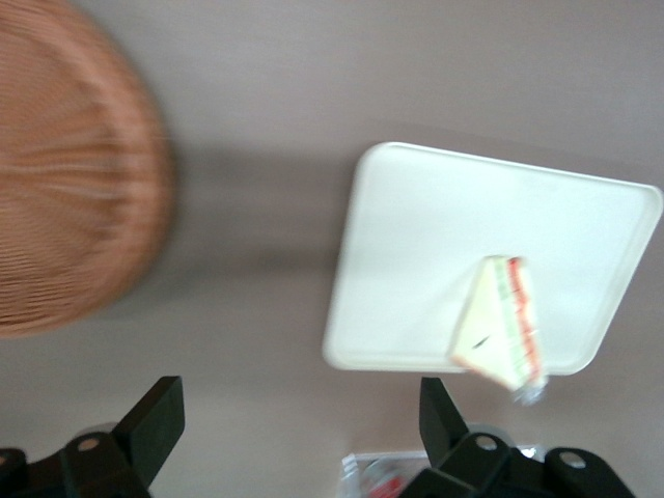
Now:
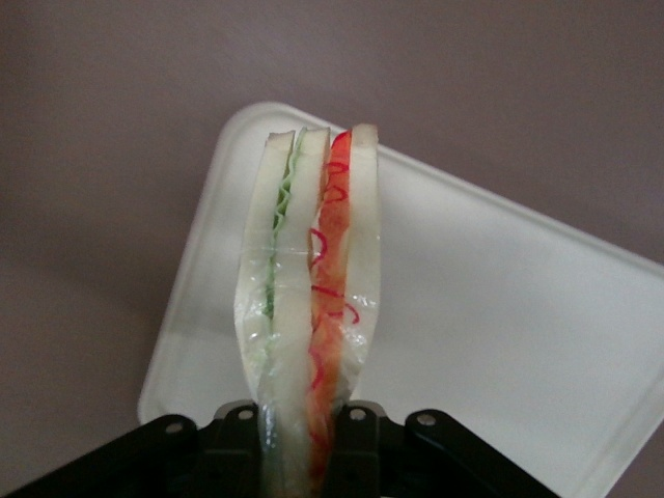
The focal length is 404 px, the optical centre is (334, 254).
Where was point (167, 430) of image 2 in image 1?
on the gripper
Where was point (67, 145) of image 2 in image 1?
[261, 200]
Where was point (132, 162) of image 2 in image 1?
[301, 200]
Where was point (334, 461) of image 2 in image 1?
on the gripper
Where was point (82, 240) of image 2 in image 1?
[275, 256]
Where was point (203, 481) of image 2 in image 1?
on the gripper
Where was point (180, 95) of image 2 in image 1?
[326, 153]
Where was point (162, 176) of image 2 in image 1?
[321, 205]
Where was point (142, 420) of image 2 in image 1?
[324, 360]
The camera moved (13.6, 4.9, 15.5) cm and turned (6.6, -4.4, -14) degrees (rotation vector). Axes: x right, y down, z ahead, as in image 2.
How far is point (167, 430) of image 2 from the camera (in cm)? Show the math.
Same point in image 1: it moves with the camera, so can't triangulate
Depth ~ 11.1 cm
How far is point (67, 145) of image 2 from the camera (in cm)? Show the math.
Same point in image 1: (261, 200)
Lens distortion: small
With the camera's turn undone = (261, 200) rotated by (-6.6, 4.4, 14) degrees = (302, 235)
Parallax in x = 302 - 67 = 235 px
Pixels from centre = 302 - 334 = -32 px
Depth = (focal length * move right - pixels from centre * move ahead) / parallax = (404 * 13.6 - (-32) * 15.5) / 235 = (5494.4 - (-496)) / 235 = 5990.4 / 235 = 25.5 cm
